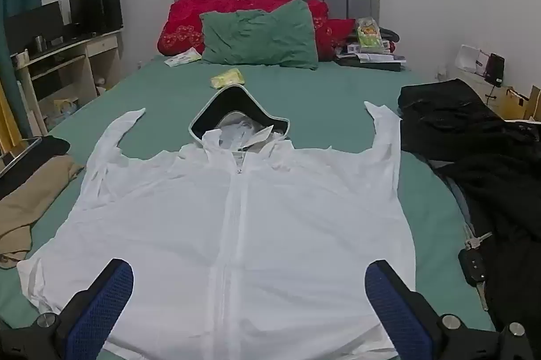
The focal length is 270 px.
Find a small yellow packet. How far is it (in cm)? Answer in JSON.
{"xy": [229, 77], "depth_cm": 93.8}
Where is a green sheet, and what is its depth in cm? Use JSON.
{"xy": [322, 91], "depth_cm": 87.8}
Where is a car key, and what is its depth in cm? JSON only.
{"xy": [474, 264], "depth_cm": 29.1}
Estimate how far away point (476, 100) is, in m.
0.535
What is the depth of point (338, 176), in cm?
48.1
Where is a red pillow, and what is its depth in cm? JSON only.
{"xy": [187, 21], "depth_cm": 136.5}
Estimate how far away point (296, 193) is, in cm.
45.0
